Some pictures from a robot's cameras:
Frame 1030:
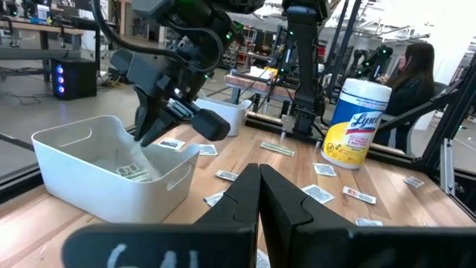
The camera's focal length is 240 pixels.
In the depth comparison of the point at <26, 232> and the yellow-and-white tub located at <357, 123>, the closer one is the point at <26, 232>.
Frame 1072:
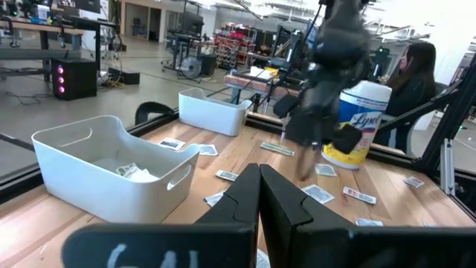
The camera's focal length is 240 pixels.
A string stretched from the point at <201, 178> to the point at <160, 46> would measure 514 cm.
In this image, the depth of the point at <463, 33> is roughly 344 cm.
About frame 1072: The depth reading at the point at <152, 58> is 486 cm.
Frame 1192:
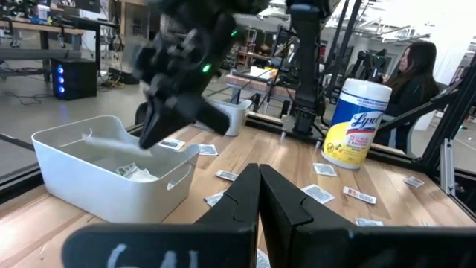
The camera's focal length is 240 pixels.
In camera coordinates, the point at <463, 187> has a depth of 66 cm.
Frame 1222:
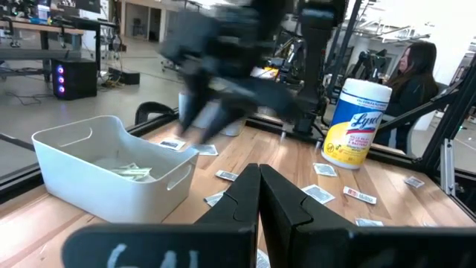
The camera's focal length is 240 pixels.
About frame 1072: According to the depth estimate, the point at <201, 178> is 44 cm from the camera.
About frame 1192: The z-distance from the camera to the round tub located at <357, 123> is 58 cm.
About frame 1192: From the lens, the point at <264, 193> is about 9 cm away.
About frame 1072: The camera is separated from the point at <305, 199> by 7 cm.
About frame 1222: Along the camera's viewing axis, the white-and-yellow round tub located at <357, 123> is 58 cm out.
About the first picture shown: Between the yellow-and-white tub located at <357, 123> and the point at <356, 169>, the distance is 12 cm.
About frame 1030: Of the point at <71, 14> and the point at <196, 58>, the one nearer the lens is the point at <196, 58>.
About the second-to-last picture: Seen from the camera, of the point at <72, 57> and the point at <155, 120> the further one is the point at <72, 57>.
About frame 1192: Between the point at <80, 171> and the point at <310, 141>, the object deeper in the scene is the point at <310, 141>.
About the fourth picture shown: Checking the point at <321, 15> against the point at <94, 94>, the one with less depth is the point at <321, 15>.
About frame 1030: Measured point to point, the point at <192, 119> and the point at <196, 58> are 8 cm apart.
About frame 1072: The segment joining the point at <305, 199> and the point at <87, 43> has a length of 425 cm.
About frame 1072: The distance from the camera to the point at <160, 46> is 494 cm.
